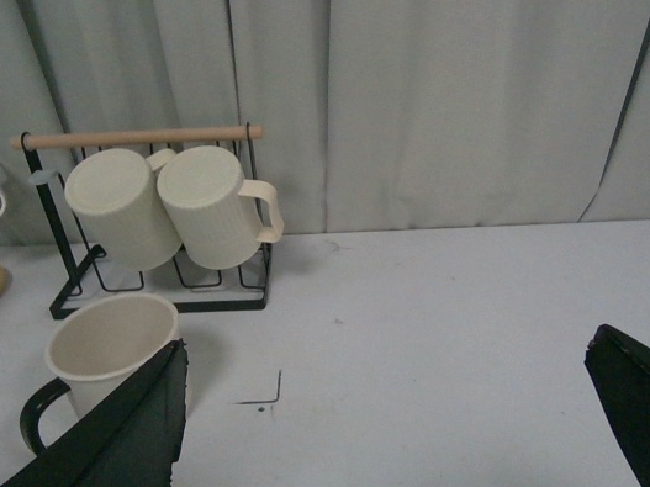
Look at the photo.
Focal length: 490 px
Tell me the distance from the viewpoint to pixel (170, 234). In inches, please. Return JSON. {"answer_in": 18}
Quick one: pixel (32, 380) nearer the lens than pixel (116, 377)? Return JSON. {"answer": false}
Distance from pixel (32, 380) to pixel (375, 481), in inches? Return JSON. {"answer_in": 12}
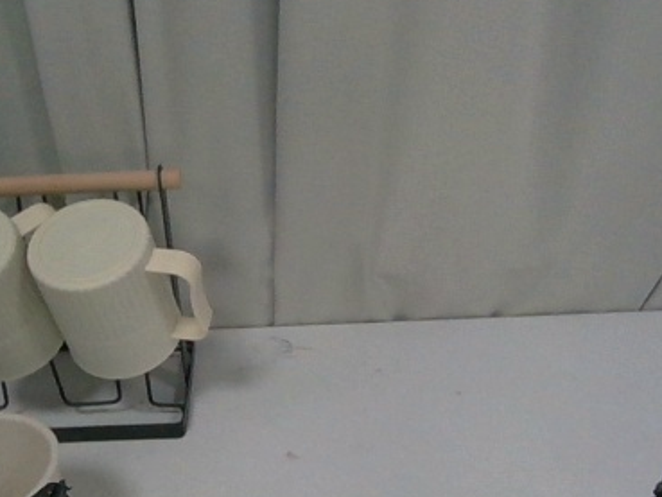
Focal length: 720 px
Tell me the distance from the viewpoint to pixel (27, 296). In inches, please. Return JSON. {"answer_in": 17}
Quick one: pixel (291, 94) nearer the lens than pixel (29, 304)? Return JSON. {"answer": false}
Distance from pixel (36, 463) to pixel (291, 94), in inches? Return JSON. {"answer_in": 12}
